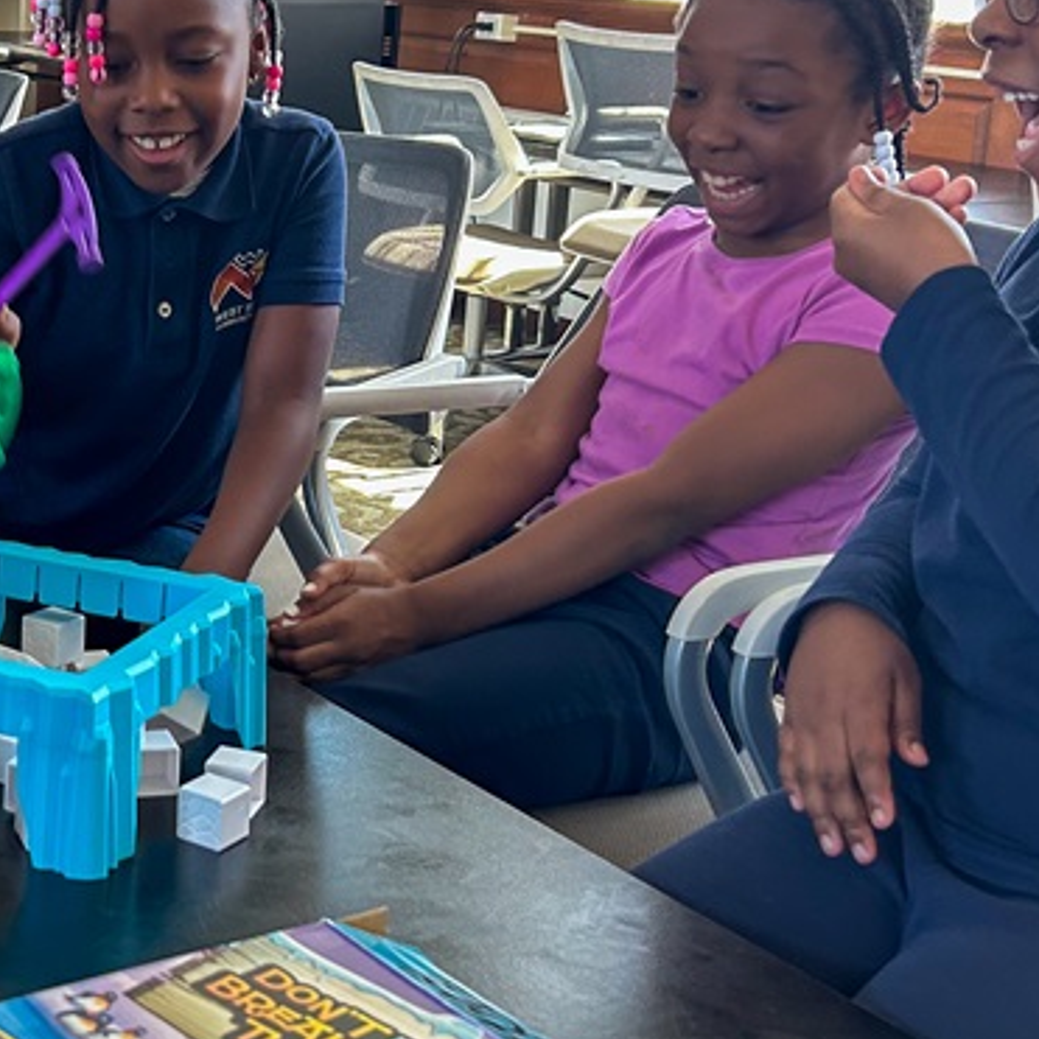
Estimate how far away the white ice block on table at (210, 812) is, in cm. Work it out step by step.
Opposite edges: (214, 773), (214, 852)
Actual size ≈ 3.7 cm
Size in the image = 852 - 773 = 79 px
Focal length ≈ 2060 px
Depth = focal length · actual size / size in the image = 2060 · 3.7 / 79 = 96.5 cm
